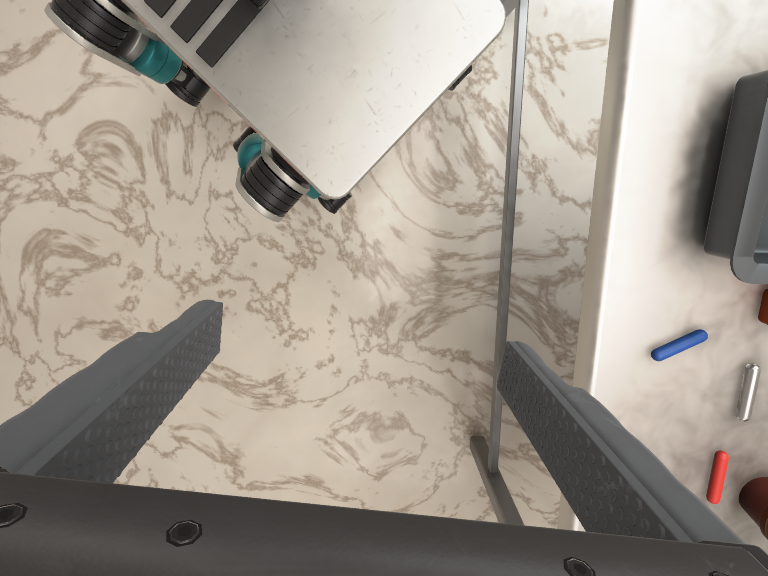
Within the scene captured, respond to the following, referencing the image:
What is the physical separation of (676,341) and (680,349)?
12mm

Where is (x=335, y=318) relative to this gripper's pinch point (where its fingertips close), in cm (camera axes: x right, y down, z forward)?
(-14.4, 7.0, 121.3)

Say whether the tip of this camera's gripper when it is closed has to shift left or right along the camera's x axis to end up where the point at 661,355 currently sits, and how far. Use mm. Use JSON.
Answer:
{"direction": "right", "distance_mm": 390}

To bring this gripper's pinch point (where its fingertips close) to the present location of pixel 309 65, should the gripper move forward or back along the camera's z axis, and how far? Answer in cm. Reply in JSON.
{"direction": "forward", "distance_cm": 40.4}

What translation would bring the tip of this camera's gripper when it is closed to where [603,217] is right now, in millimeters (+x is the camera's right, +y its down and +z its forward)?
(298, -120, 387)

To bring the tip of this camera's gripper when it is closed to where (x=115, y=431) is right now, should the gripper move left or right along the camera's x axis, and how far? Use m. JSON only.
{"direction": "left", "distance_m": 0.060}

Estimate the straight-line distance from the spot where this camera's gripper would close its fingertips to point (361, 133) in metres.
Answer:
0.494

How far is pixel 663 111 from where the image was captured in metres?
0.557

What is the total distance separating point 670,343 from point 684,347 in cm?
1.7

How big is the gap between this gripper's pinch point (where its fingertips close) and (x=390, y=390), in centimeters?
131.9

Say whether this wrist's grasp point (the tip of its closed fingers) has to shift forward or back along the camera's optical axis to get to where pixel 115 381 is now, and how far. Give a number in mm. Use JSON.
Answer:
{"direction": "back", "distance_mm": 87}

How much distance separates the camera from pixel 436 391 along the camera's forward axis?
1.496 meters

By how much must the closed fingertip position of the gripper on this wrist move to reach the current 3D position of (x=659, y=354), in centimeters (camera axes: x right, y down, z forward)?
(38.8, 6.5, 41.3)

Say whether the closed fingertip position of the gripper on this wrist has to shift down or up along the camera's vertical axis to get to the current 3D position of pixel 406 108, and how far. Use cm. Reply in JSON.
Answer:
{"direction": "up", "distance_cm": 27.8}

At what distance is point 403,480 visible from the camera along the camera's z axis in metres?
1.574

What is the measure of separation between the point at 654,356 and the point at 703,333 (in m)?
0.071

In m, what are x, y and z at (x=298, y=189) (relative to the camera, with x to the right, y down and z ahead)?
(-0.136, -0.157, 0.718)

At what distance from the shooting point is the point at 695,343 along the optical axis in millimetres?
616

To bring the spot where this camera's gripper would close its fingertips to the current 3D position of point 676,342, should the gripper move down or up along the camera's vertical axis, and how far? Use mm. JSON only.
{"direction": "down", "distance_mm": 48}

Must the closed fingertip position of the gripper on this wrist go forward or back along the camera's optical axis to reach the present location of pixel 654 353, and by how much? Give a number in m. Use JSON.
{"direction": "forward", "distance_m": 0.417}
